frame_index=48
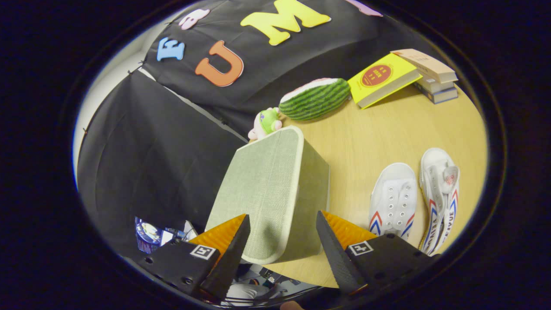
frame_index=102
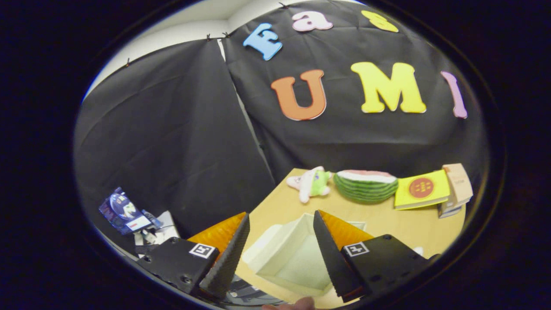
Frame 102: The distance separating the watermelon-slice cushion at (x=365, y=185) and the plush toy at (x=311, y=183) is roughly 27.2 cm.
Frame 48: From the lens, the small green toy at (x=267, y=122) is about 61.2 cm away.
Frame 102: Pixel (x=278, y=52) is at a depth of 58.9 cm.
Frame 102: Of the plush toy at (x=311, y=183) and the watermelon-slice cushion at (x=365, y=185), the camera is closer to the watermelon-slice cushion.
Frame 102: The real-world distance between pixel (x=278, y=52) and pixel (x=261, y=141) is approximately 73.5 cm.
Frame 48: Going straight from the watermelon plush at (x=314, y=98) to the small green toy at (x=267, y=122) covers 25.5 cm.
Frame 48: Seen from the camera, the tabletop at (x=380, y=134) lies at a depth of 29.7 cm.
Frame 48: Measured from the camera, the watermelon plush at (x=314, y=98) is 42.5 cm away.
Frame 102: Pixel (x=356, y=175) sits 50.7 cm from the camera.
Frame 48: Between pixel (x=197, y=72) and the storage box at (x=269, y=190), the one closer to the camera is the storage box at (x=269, y=190).
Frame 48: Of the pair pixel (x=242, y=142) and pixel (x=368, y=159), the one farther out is pixel (x=242, y=142).
